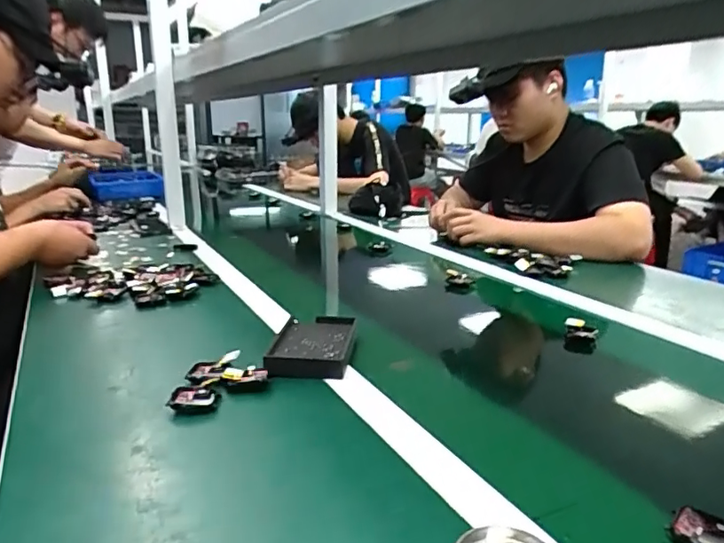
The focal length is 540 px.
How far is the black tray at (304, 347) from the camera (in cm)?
66.1
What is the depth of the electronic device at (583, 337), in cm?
72.5
